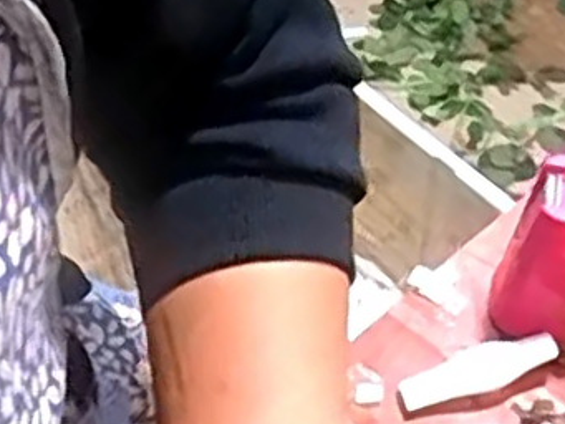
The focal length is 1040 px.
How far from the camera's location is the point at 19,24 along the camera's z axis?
0.263 meters

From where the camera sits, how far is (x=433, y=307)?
62.2 cm

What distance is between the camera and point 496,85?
1869 mm

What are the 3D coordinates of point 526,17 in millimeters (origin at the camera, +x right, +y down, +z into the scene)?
(474, -378, 1977)

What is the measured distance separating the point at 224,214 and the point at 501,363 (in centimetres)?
28.1

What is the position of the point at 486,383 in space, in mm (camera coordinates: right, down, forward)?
(116, 97, 591)

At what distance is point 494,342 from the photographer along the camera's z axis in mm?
597

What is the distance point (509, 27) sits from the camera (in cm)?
191.6

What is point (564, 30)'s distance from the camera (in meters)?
1.891

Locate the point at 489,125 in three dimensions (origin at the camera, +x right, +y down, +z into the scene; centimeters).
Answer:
(36.9, -15.5, 182.5)

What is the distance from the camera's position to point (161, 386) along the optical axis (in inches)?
13.76

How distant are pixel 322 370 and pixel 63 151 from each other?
0.368 feet

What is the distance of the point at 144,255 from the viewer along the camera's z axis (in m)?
0.379

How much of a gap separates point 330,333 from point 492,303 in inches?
10.90

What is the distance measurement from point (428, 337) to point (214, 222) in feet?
0.913

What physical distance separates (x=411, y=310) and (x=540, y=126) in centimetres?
125.2

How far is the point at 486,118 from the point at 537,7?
1.093 feet

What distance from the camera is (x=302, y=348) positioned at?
347mm
